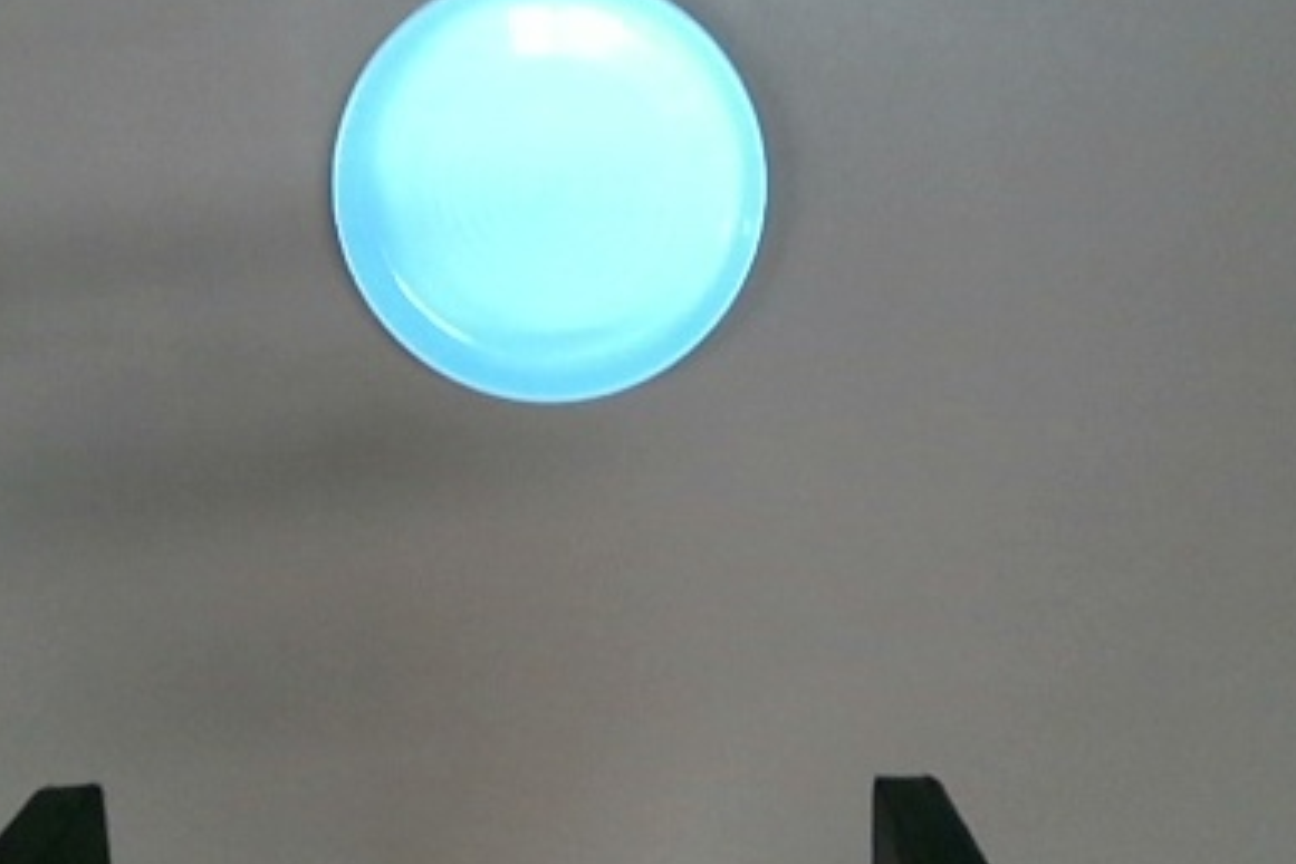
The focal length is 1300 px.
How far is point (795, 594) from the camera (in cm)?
61.5
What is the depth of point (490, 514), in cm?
60.5
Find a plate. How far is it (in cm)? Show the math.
Pixel: (547, 189)
Opposite edges: (333, 185), (768, 185)
Span in the image = 768 - 333 = 435 px
True span ~ 18.8 cm
Depth = focal length * true span / span in the image = 1300 * 18.8 / 435 = 56.2 cm
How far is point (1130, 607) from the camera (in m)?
0.617
